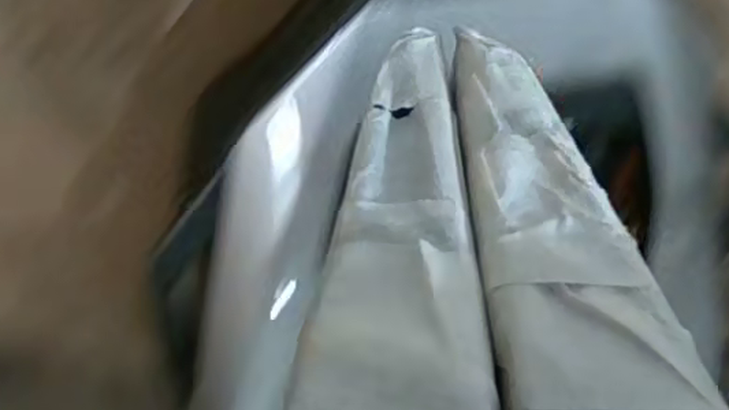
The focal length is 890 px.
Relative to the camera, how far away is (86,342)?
102.0cm

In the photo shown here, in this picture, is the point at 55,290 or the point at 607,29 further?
the point at 55,290

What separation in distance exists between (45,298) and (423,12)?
0.564 metres

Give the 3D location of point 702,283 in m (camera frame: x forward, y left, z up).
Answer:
(0.902, -0.336, -0.078)

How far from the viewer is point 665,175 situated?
823 mm

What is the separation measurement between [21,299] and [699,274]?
0.706 meters

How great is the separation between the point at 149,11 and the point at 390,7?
12.12 inches

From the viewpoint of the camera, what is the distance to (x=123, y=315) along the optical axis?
102.0 cm

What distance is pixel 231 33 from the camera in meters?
0.890

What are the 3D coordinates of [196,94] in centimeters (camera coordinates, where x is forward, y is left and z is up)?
(91.0, 17.6, 11.4)

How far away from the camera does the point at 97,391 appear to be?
3.184 feet

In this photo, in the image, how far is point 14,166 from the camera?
0.888m

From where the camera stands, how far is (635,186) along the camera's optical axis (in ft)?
2.694

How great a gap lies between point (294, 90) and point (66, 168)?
1.161 feet

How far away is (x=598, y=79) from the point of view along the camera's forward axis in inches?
29.39

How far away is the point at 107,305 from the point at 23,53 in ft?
1.004

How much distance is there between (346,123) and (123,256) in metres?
0.429

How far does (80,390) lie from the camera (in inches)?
38.52

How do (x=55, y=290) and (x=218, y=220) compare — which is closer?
(x=218, y=220)

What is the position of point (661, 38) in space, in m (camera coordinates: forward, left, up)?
(0.747, -0.251, 0.142)
